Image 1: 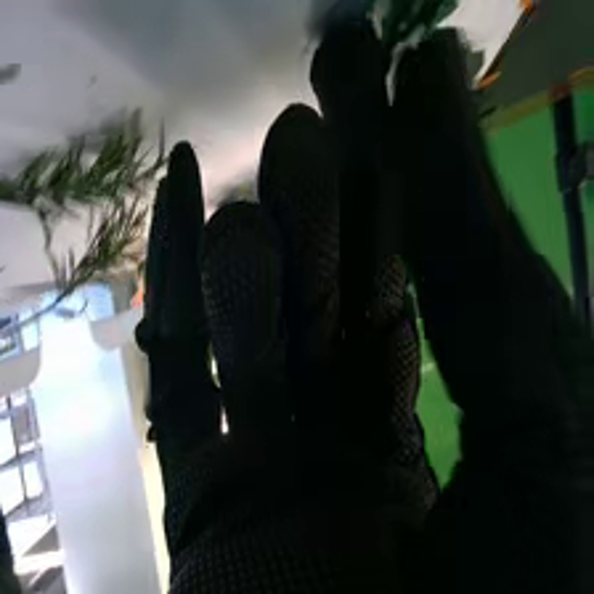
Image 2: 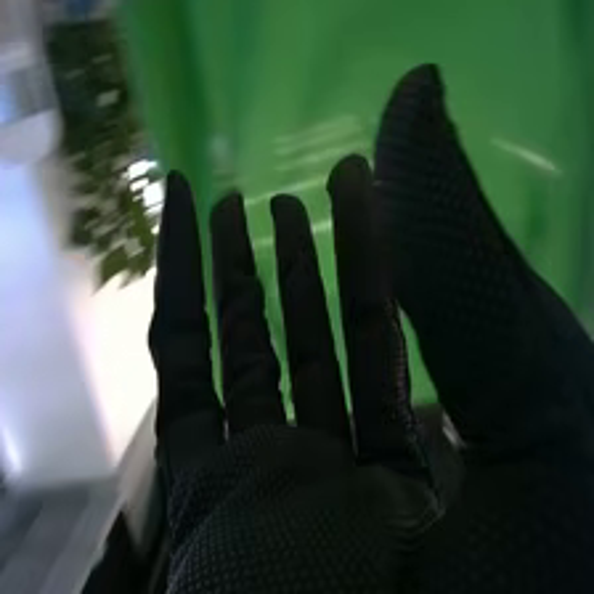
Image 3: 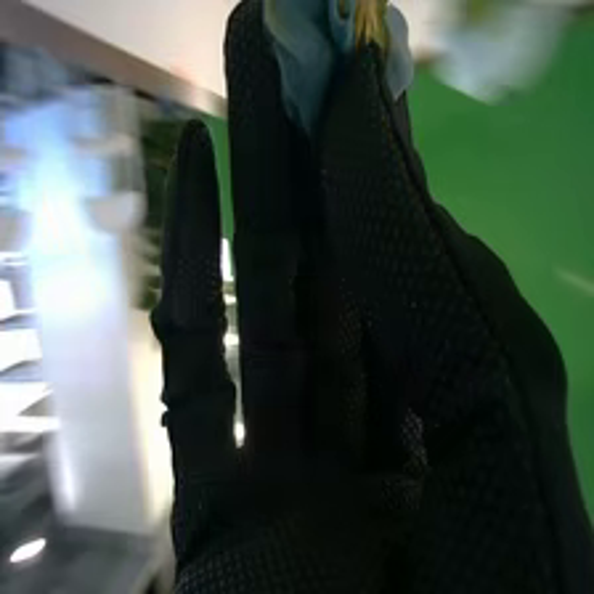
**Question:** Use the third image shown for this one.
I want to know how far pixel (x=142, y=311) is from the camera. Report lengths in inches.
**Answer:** 97.3 inches

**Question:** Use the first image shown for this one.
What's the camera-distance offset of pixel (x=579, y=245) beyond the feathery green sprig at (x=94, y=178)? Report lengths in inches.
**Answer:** 12.0 inches

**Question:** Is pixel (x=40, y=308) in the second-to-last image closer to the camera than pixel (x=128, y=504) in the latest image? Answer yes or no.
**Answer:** yes

